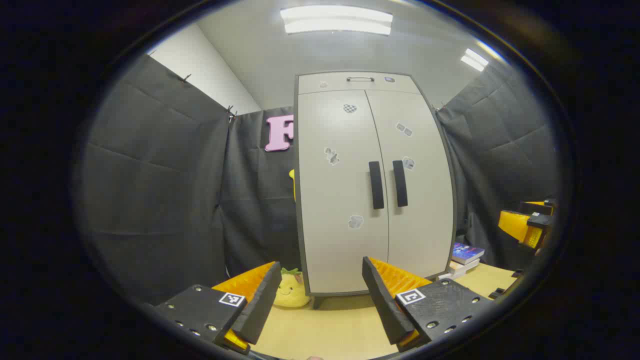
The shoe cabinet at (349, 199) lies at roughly 47.3 centimetres from the camera.
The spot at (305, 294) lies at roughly 44.4 centimetres from the camera.
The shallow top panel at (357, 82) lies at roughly 53.4 centimetres from the camera.
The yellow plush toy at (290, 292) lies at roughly 48.3 centimetres from the camera.
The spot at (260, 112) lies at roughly 121.1 centimetres from the camera.
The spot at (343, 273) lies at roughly 44.1 centimetres from the camera.
